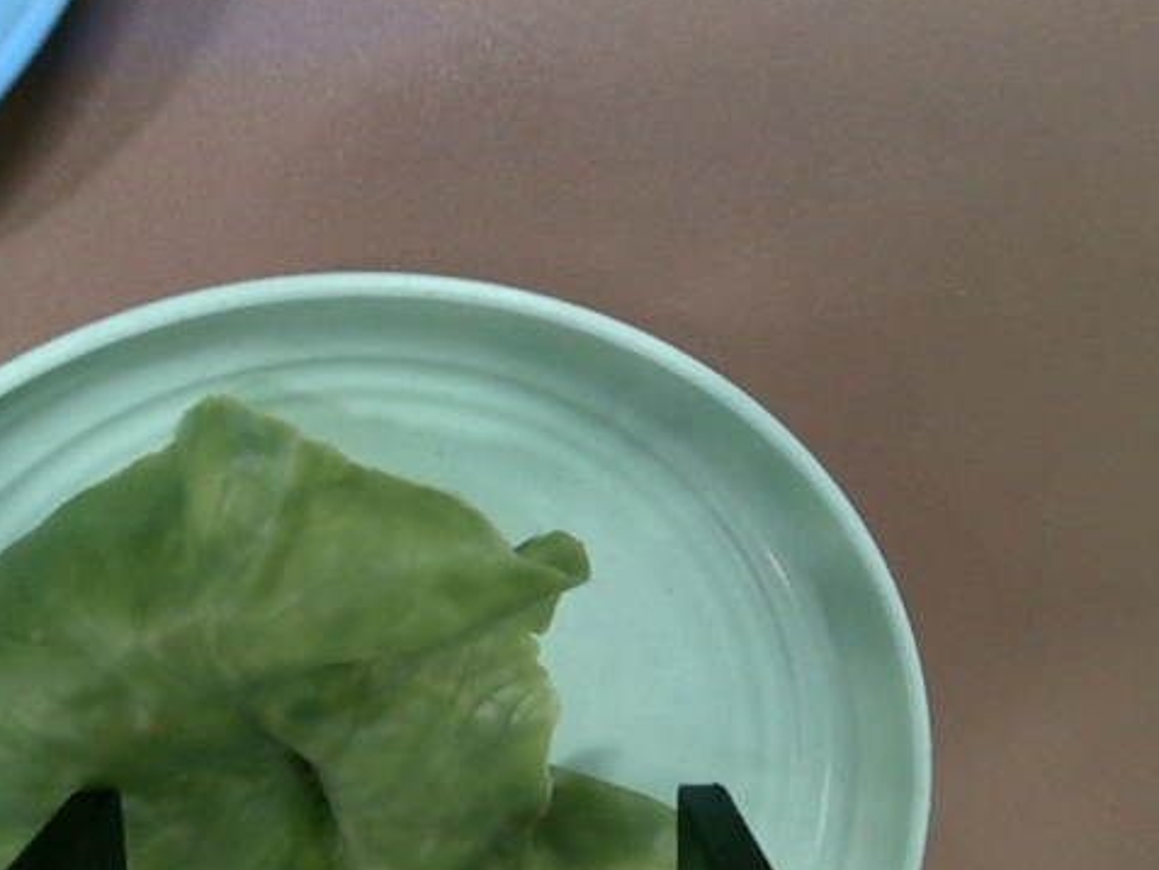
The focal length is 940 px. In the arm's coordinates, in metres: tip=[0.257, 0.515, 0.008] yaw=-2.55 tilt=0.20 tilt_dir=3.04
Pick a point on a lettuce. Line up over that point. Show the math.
Lettuce: at (278, 684)
Spot straight below the gripper: (402, 798)
Error right in the picture ~ -0.019 m
Error up in the picture ~ 0.032 m
Picture right, in the arm's axes = (cos(yaw), sin(yaw)) = (cos(-2.55), sin(-2.55)) = (-0.830, -0.558)
Picture up, in the arm's axes = (-sin(yaw), cos(yaw)) = (0.558, -0.830)
Move = error right * picture right + error up * picture up = -0.019 * (-0.830, -0.558) + 0.032 * (0.558, -0.830) = (0.034, -0.016) m
New position = tip + move = (0.257, 0.515) + (0.034, -0.016) = (0.291, 0.499) m
Length of the move = sqrt(0.034**2 + (-0.016)**2) = 0.038 m
Lined up before moving (within 0.02 m)? 0.038 >= 0.02, so no
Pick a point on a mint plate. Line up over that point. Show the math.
Mint plate: at (776, 596)
Spot straight below the gripper: (402, 798)
Error right in the picture ~ 0.067 m
Error up in the picture ~ 0.032 m
Picture right, in the arm's axes = (cos(yaw), sin(yaw)) = (cos(-2.55), sin(-2.55)) = (-0.830, -0.558)
Picture up, in the arm's axes = (-sin(yaw), cos(yaw)) = (0.558, -0.830)
Move = error right * picture right + error up * picture up = 0.067 * (-0.830, -0.558) + 0.032 * (0.558, -0.830) = (-0.038, -0.064) m
New position = tip + move = (0.257, 0.515) + (-0.038, -0.064) = (0.219, 0.451) m
Length of the move = sqrt((-0.038)**2 + (-0.064)**2) = 0.074 m
Lined up before moving (within 0.02 m)? 0.074 >= 0.02, so no
